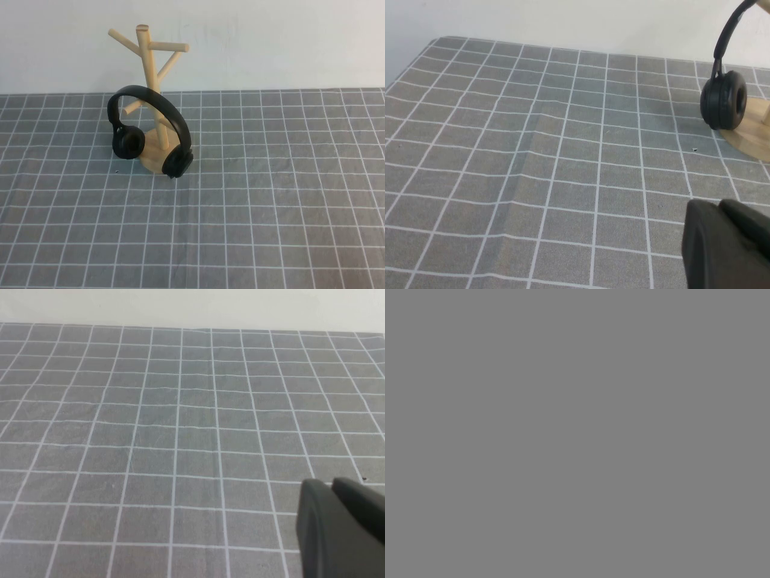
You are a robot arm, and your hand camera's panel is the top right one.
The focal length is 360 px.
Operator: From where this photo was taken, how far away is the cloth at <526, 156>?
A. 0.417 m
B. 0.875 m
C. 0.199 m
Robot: A. 0.417 m
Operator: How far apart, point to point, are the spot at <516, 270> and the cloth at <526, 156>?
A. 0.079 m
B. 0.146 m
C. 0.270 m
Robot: B. 0.146 m
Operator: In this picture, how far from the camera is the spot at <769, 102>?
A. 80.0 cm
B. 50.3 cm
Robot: B. 50.3 cm
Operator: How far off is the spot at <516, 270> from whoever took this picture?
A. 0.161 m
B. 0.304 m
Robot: B. 0.304 m
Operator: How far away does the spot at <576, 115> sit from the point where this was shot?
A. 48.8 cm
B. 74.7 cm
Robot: A. 48.8 cm
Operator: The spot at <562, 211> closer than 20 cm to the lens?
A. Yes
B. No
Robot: B. No
